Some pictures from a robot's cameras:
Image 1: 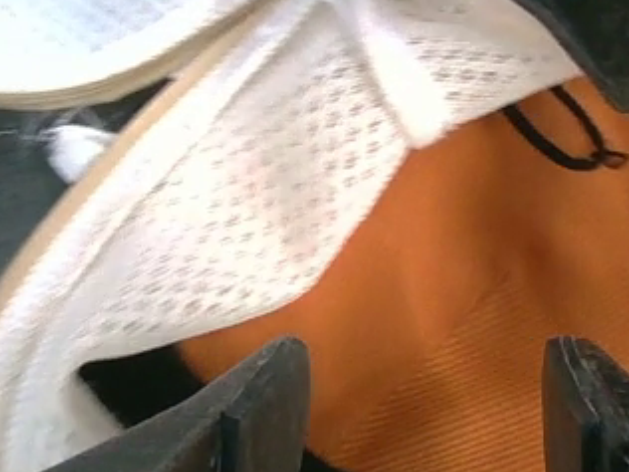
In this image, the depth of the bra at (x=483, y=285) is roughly twenty-one centimetres.
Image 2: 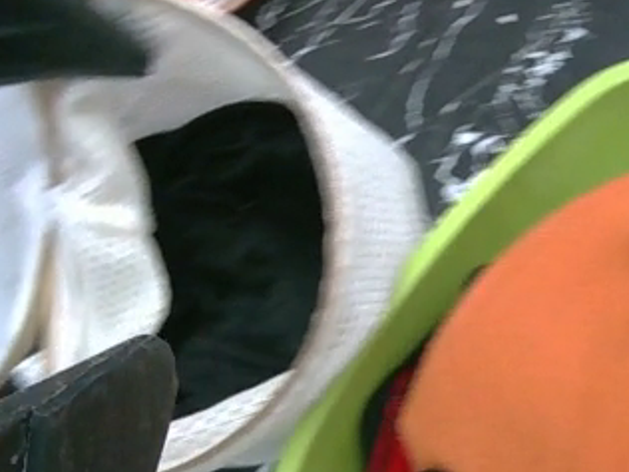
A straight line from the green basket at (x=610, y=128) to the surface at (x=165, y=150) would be nineteen centimetres long.
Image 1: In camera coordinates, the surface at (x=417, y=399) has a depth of twenty centimetres.
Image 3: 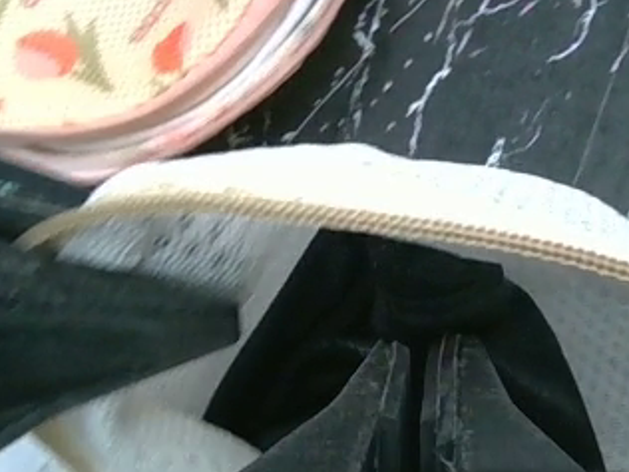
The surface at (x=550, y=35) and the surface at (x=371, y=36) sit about six centimetres from each other.
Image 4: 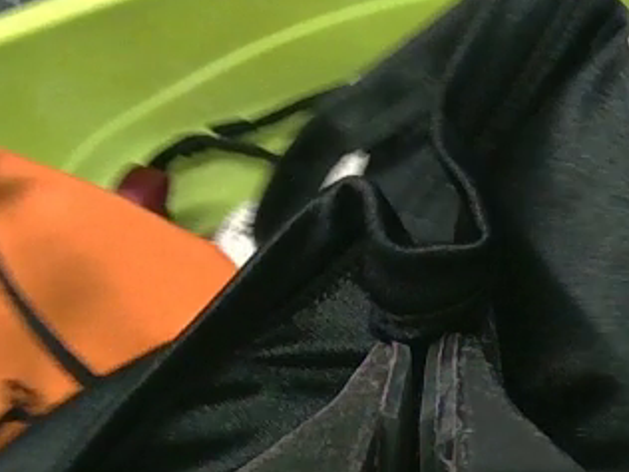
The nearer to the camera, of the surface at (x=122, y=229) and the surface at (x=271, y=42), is the surface at (x=122, y=229).
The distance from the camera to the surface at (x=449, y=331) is fourteen centimetres.
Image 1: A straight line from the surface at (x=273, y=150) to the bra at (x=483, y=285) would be six centimetres long.
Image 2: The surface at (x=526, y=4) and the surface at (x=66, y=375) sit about thirty-eight centimetres from each other.
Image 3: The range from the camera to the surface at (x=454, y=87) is twenty-nine centimetres.
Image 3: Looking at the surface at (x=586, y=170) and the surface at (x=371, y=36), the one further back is the surface at (x=371, y=36).
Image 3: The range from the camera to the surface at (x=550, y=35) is twenty-seven centimetres.
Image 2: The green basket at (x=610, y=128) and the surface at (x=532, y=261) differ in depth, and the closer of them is the surface at (x=532, y=261).
